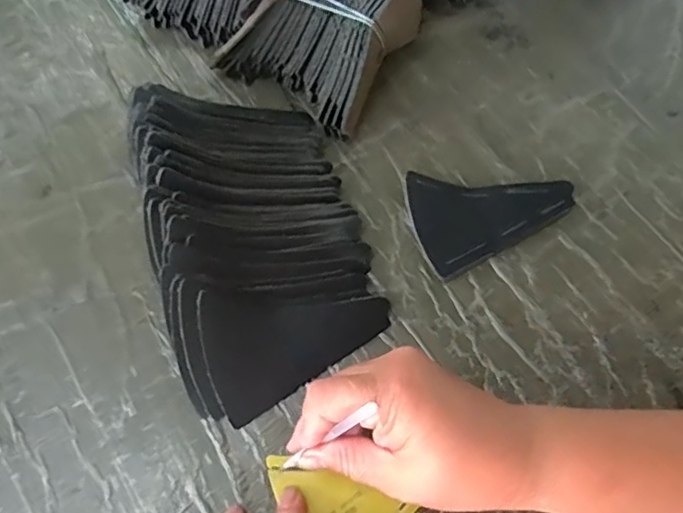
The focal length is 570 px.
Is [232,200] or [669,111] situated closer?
[232,200]

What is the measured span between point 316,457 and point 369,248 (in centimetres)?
15.7

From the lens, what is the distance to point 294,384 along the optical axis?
0.365m

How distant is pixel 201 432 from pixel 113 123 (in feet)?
0.824

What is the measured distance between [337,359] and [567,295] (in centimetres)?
16.8

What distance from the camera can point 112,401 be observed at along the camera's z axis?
0.359 metres

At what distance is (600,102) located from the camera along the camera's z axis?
0.470 metres

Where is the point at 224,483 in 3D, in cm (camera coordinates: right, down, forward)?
(-7.0, 13.6, 34.1)

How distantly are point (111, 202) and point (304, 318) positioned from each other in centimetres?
17.4

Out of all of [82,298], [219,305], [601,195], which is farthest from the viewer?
[601,195]

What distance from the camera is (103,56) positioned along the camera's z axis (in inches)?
18.72

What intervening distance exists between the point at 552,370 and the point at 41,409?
326 millimetres

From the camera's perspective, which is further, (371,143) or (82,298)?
(371,143)

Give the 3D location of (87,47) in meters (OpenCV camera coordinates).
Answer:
(-0.214, -0.176, 0.478)

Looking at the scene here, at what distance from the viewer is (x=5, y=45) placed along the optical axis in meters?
0.475

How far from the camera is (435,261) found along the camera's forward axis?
15.73 inches

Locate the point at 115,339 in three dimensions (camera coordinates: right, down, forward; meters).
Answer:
(-0.150, 0.055, 0.377)

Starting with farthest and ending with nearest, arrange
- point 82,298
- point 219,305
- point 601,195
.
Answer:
1. point 601,195
2. point 82,298
3. point 219,305

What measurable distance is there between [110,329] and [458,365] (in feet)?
0.765

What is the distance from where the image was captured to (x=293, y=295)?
1.223 ft

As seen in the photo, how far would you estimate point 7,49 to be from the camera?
473mm

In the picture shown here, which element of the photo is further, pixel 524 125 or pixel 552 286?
pixel 524 125

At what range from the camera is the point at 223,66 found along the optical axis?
467 millimetres
